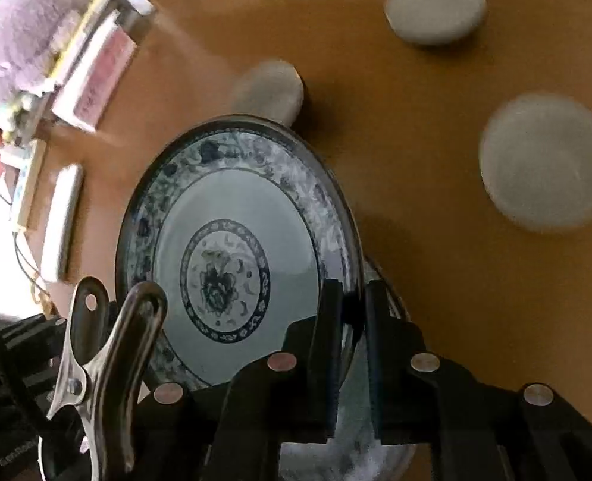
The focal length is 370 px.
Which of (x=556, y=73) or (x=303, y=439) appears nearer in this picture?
(x=303, y=439)

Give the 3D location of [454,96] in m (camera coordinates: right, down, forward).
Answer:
(0.086, -0.079, 0.177)

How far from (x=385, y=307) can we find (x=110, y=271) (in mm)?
317

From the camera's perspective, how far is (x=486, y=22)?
173mm

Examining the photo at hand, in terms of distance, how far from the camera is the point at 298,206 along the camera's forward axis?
139 millimetres

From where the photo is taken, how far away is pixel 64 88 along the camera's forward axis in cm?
43.6

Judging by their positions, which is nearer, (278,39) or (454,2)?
(454,2)

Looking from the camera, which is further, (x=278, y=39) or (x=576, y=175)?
(x=278, y=39)

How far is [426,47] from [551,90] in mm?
83

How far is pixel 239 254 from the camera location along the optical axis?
0.153 metres

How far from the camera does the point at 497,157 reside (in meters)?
0.136

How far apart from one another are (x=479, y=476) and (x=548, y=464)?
0.014 metres

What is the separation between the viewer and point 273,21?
28.0cm

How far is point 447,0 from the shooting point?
0.168m

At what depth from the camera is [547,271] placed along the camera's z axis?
5.34 inches

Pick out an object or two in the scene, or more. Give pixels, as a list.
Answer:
- metal clip (107, 386)

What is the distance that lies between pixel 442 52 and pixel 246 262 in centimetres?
16.5

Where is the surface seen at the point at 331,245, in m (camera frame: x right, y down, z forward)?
(0.012, 0.002, 0.128)
